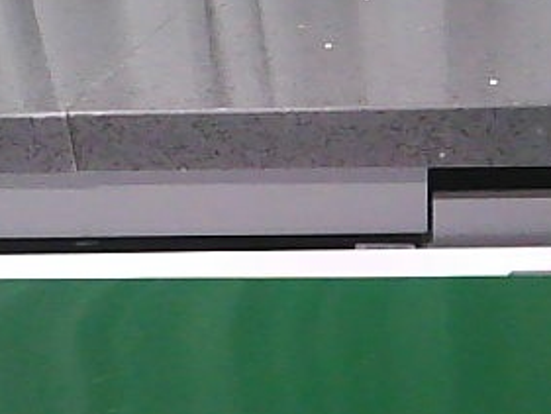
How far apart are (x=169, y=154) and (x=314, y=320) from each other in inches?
9.21

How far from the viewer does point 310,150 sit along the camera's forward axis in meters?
0.587

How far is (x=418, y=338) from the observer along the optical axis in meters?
0.375

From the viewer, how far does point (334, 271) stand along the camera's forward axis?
0.593 meters

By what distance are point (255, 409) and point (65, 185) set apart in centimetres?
32.9

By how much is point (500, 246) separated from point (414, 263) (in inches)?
2.50

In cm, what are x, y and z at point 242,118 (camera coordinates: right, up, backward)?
(-2.0, 5.3, -58.4)

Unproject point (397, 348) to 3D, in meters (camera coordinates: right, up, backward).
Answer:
(0.047, -0.055, -0.370)

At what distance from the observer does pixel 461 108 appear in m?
0.566

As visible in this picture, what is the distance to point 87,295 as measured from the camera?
42.9cm

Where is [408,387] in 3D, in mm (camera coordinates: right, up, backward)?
(48, -65, -344)

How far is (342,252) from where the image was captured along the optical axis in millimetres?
619

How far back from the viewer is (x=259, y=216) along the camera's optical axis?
2.050 feet

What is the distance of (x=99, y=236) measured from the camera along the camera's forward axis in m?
0.644

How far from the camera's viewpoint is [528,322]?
0.380 m

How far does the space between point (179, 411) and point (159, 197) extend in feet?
0.980

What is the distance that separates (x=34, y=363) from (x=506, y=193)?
33.7cm

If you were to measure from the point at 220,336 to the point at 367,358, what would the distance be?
6.2 centimetres
